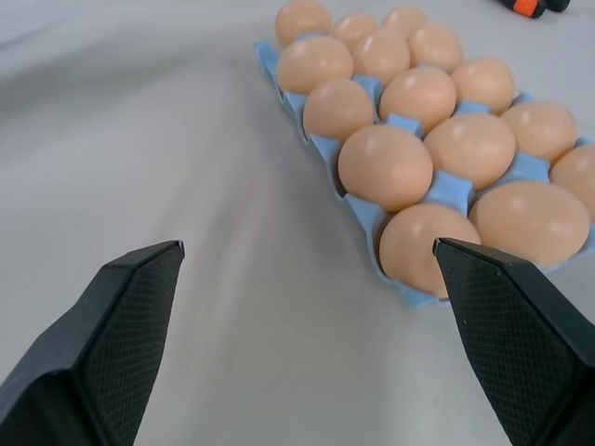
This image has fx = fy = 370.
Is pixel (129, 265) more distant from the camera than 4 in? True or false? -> False
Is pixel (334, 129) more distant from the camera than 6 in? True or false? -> True
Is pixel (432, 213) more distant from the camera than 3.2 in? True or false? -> True
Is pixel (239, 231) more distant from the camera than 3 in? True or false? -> True
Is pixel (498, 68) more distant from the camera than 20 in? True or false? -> False
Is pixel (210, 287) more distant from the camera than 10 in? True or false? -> False
